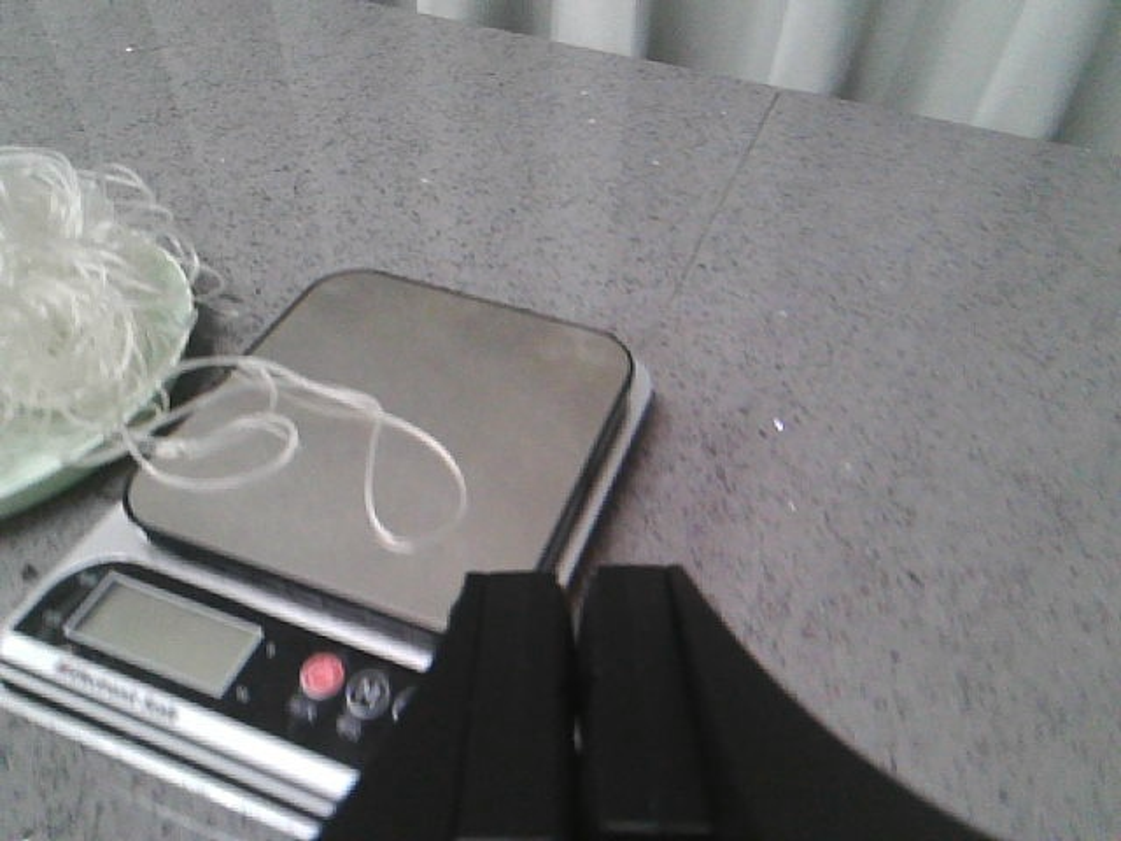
Query: Report the point-to-point distance between the scale at column 232, row 640 and the red button at column 321, row 673. (Unit: cm) Answer in a sentence.
Result: My estimate is 3.0 cm.
Query: Find the depth of the scale at column 232, row 640. (Unit: cm) Tell me briefly.
Result: Roughly 25.6 cm.
Query: Does the red button at column 321, row 673 fit in 3 cm of space side to side? Write 1 for yes and 0 for no.
Result: 1
Query: depth from camera for the red button at column 321, row 673
(Unit: cm) Answer in a sentence.
Result: The red button at column 321, row 673 sits about 24.9 cm away.
